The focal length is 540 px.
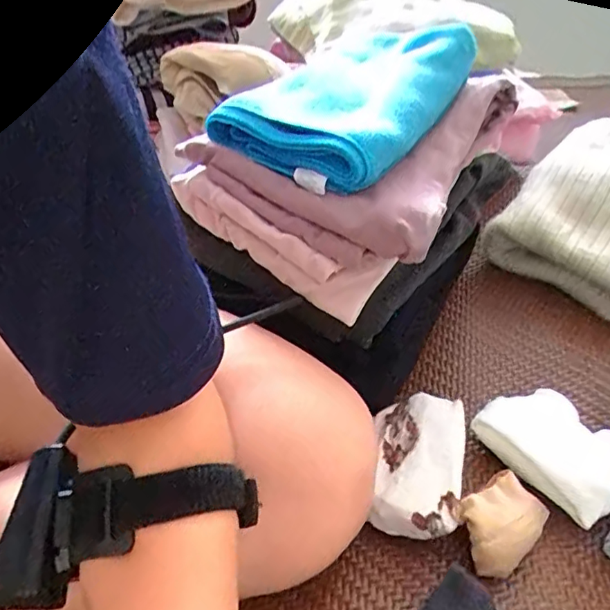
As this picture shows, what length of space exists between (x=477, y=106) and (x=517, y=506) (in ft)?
0.885

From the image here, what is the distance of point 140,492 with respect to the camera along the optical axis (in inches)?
8.98

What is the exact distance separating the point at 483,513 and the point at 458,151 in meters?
0.233

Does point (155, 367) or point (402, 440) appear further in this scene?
point (402, 440)

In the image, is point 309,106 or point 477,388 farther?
point 477,388

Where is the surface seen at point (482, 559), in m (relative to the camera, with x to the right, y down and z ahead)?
(0.107, 0.154, 0.328)

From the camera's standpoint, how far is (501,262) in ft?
1.792

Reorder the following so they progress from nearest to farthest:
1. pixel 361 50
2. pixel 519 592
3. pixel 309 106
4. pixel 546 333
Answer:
pixel 519 592, pixel 309 106, pixel 361 50, pixel 546 333

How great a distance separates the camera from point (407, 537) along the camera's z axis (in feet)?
1.141

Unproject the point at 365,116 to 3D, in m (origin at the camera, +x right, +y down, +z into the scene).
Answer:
(0.040, -0.125, 0.360)

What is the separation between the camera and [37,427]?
39.5 centimetres

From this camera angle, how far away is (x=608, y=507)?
13.66 inches

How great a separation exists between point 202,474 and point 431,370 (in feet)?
0.890

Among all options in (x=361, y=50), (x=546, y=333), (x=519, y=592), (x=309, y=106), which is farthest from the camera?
(x=546, y=333)

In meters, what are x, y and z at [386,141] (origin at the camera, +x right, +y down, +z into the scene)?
(0.050, -0.101, 0.336)

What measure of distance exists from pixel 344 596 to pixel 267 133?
291 mm

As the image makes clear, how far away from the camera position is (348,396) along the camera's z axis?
0.329 m

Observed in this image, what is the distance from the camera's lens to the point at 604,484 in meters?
0.350

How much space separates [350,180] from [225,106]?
0.341 ft

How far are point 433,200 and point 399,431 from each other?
0.515ft

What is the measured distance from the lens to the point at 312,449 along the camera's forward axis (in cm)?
28.4

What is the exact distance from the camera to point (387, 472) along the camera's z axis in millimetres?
352

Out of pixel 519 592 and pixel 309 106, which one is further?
pixel 309 106
